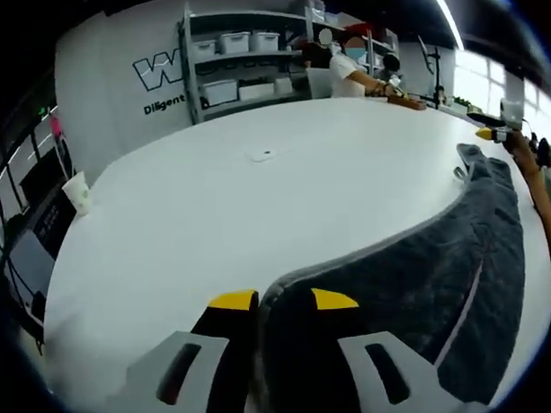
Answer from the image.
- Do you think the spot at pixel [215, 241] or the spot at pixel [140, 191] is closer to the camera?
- The spot at pixel [215, 241].
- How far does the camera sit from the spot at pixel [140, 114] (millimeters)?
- 1667mm.
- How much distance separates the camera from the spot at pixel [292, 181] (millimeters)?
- 252mm.
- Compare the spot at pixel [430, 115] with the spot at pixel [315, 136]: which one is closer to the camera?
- The spot at pixel [315, 136].
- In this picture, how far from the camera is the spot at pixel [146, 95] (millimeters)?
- 1593mm.
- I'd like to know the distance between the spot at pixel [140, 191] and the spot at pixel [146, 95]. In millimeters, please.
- 2246mm.
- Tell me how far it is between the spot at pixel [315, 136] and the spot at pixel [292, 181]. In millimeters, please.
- 205mm.
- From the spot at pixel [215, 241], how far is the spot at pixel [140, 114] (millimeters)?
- 2442mm.
